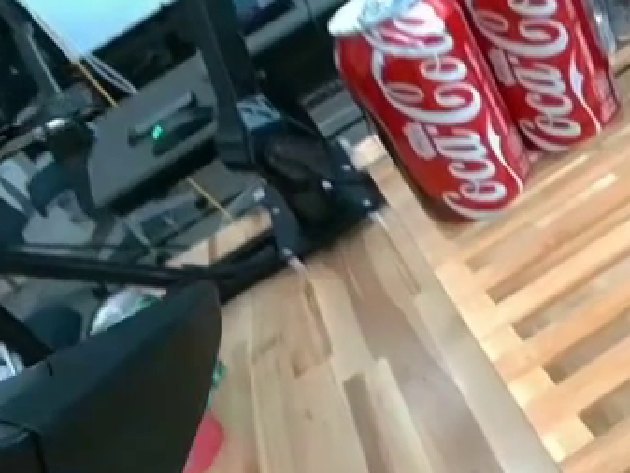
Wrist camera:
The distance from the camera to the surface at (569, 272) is 25.8 centimeters.
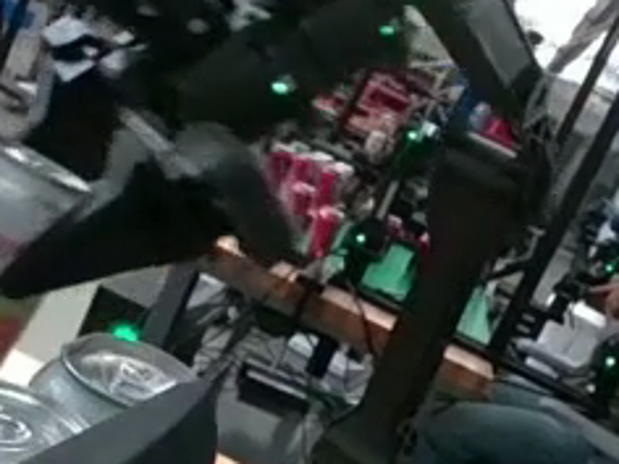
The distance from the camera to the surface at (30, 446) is 24.1 centimeters.
